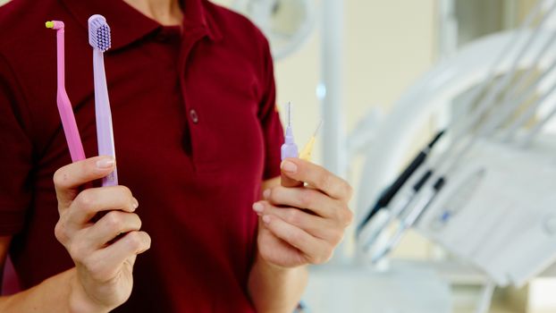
### What's the camera's distance to the surface at <318, 223>?
The surface at <318, 223> sits about 896 mm away.

### What's the camera's distance to the dental instrument seen at <101, 91>?
The dental instrument seen at <101, 91> sits about 769 mm away.

### What's the camera's distance to the surface at <9, 12>?
The surface at <9, 12> sits about 935 mm away.

### What's the camera's distance to the surface at <299, 188>?
The surface at <299, 188> sits about 884 mm away.

### What's the camera's distance to the surface at <235, 70>?
The surface at <235, 70> sits about 1101 mm away.

